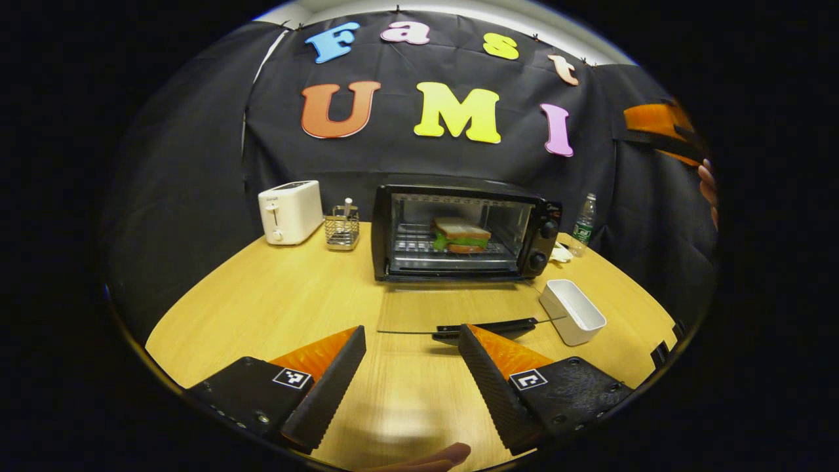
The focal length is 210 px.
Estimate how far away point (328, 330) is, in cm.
24.6
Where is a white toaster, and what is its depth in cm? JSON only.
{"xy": [290, 202], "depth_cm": 42.0}
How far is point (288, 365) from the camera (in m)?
0.07
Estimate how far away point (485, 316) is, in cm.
29.7
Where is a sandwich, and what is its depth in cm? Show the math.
Position in the image: (461, 236)
Edges: (435, 233), (489, 238)
Size in pixels = √((489 − 435)² + (238 − 233)²) = 54 px
Physical size ≈ 11.1 cm
Distance = focal length × physical size / size in pixels = 210 × 11.1 / 54 = 43.2 cm
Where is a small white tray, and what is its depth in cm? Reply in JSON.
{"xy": [558, 297], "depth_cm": 26.8}
